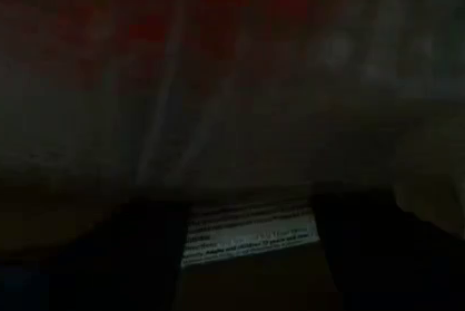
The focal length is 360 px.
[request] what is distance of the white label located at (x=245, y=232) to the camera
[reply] 10 cm.
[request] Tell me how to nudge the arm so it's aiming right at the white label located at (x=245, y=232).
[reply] Left 0 cm, down 1 cm.
